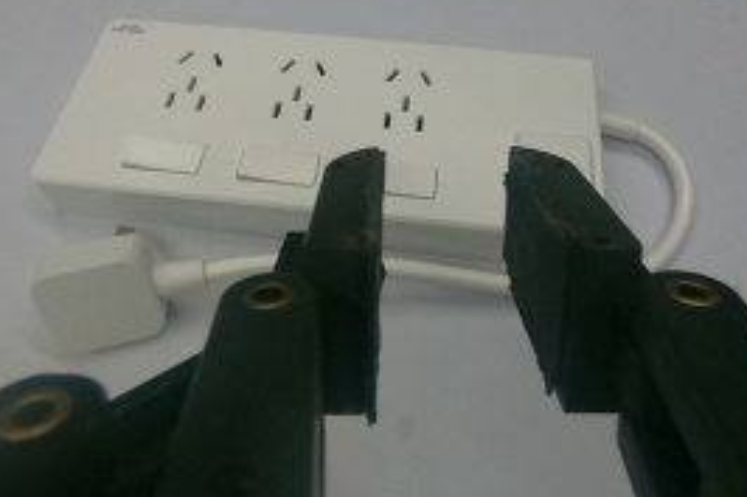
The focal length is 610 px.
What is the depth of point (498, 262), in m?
0.23
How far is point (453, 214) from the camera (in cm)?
21.5
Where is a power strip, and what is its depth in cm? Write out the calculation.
Pixel: (212, 113)
Edge pixels: (65, 112), (599, 165)
Apparent span = √((599 − 65)² + (165 − 112)²) = 537 px
True span ≈ 20.9 cm
Depth = focal length × true span ÷ apparent span = 610 × 20.9 ÷ 537 = 23.7 cm
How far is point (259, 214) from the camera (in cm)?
22.4
